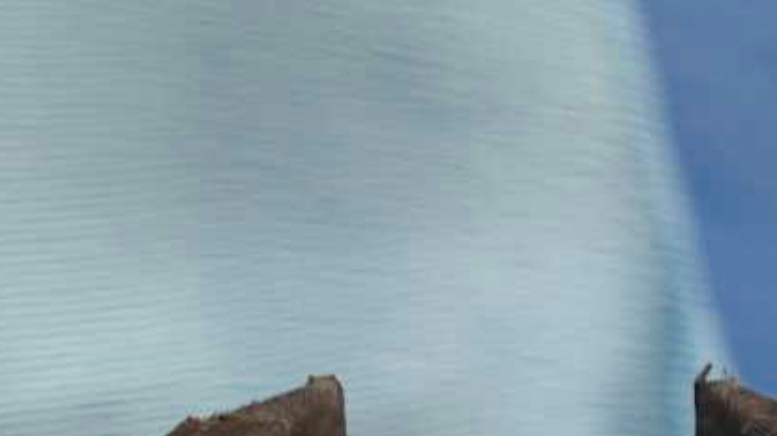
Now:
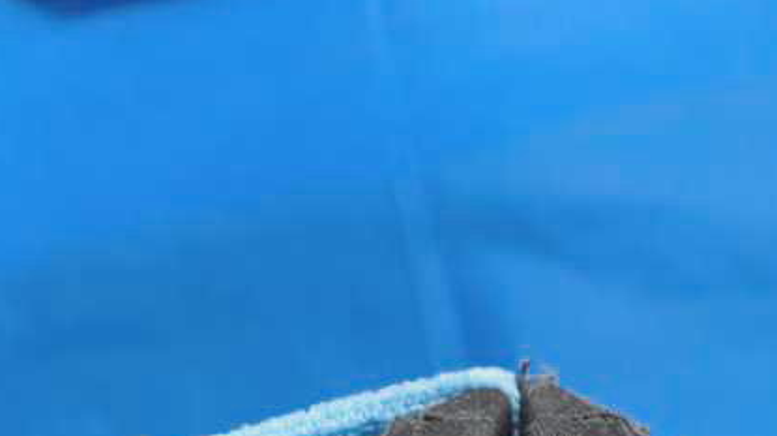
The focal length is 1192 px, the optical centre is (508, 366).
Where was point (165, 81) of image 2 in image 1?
out of view
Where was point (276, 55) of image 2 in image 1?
out of view
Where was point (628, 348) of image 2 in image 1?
out of view
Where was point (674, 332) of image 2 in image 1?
out of view
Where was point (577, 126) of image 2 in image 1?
out of view
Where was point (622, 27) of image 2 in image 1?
out of view
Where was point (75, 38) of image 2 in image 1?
out of view
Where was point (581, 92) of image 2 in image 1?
out of view
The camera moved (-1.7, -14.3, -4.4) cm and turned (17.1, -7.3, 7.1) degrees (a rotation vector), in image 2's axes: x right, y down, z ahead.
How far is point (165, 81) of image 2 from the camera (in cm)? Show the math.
Match in image 1: out of view, so can't triangulate
Estimated depth ~ 40.1 cm
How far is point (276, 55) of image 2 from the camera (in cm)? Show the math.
Match in image 1: out of view, so can't triangulate
Estimated depth ~ 40.5 cm
